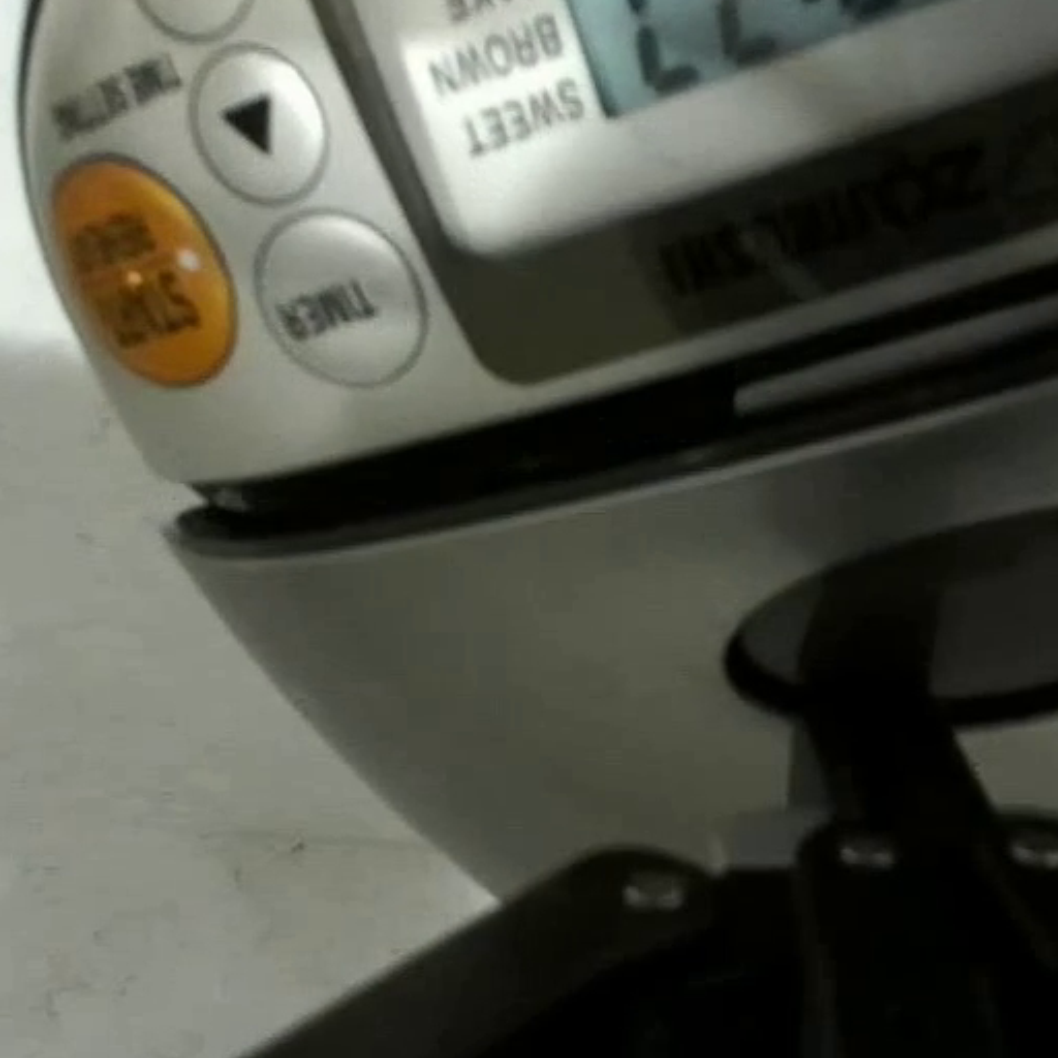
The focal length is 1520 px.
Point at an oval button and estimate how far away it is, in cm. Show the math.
Position in the image: (145, 282)
Edge pixels: (95, 159), (191, 386)
Span in pixels = √((191 - 95)² + (386 - 159)²) = 246 px
True span ≈ 2.6 cm
Distance from the camera = focal length × true span / span in pixels = 1520 × 2.6 / 246 = 16.1 cm
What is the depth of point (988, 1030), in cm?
9.6
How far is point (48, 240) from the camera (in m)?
0.172
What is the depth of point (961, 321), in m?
0.143
